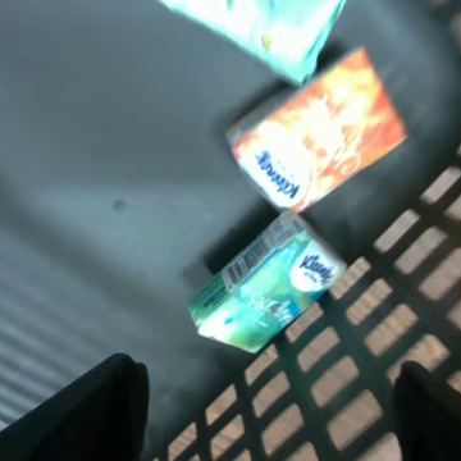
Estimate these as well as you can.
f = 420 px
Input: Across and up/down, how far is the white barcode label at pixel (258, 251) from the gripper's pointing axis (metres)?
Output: left: 0.004 metres, down: 0.036 metres
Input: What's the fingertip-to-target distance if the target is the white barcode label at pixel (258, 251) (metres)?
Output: 0.131 metres
